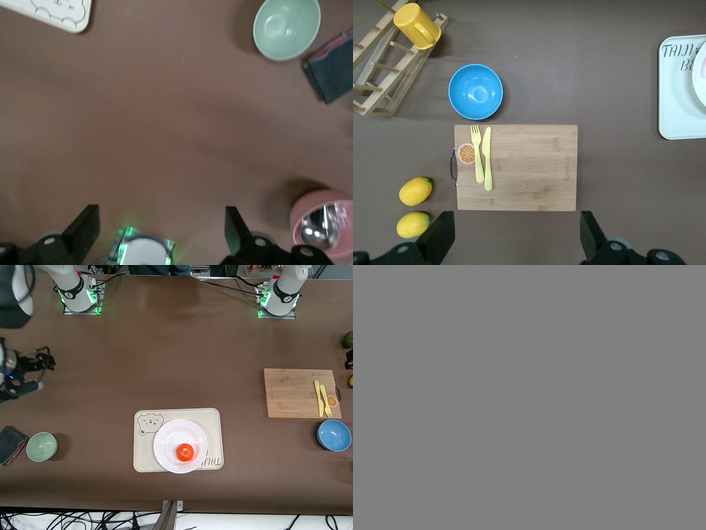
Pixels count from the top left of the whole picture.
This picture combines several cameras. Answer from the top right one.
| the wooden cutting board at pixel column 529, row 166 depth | 57.5 cm |
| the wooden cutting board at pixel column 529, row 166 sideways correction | right: 0.6 cm |
